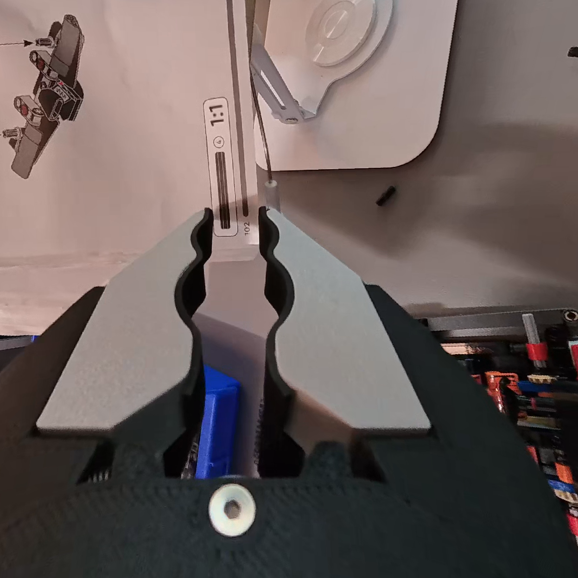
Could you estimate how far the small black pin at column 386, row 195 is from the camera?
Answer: 27.8cm.
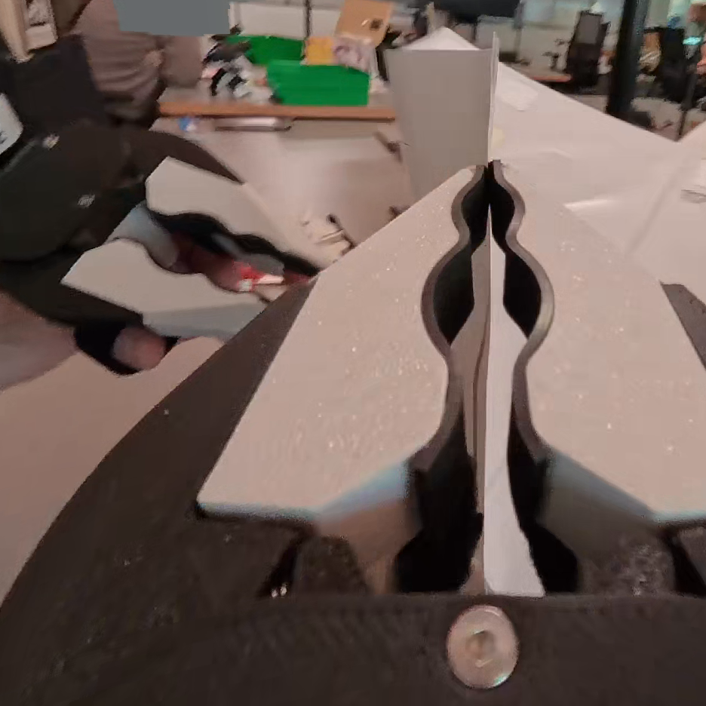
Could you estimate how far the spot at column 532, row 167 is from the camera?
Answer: 27.7cm.
